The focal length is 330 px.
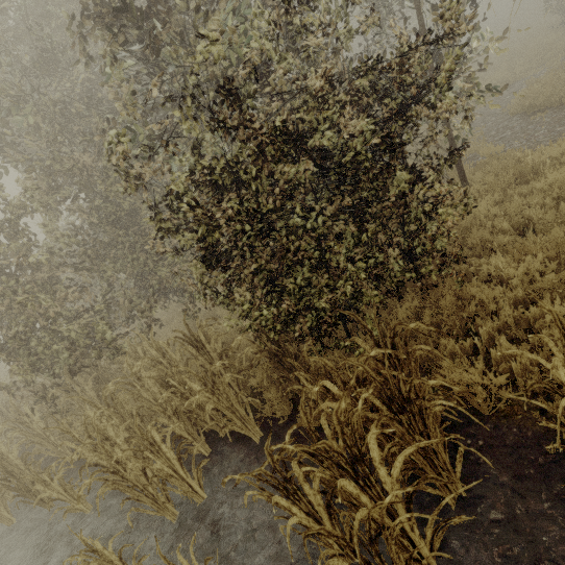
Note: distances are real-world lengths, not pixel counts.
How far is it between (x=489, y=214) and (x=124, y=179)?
5915mm

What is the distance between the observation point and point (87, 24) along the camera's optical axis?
5.15m

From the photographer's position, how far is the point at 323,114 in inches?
137

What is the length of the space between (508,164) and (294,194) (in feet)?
22.1

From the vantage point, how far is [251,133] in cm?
305

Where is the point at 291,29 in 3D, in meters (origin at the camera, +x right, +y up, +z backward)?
(0.11, 3.11, -4.33)

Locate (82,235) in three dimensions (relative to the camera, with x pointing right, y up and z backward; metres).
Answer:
(-4.95, 1.15, -8.35)

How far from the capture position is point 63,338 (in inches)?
304

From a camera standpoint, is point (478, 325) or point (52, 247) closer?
point (478, 325)

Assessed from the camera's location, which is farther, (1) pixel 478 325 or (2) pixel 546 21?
(2) pixel 546 21

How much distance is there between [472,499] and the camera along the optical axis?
294 centimetres

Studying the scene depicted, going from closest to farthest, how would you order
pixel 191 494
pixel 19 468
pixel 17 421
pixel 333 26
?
pixel 333 26
pixel 191 494
pixel 19 468
pixel 17 421

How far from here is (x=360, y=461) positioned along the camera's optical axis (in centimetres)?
213

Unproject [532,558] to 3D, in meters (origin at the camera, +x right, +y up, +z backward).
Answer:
(1.90, -2.11, -2.42)

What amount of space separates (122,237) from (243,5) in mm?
6135

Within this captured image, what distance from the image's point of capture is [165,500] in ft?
14.9

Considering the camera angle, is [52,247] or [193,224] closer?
[193,224]

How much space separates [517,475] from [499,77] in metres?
20.3

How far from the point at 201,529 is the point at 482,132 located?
46.8 feet

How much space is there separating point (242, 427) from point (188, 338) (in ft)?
5.61

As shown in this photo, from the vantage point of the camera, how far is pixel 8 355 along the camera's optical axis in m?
7.33

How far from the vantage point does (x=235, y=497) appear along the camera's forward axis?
4.35m

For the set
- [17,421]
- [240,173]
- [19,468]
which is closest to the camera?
[240,173]
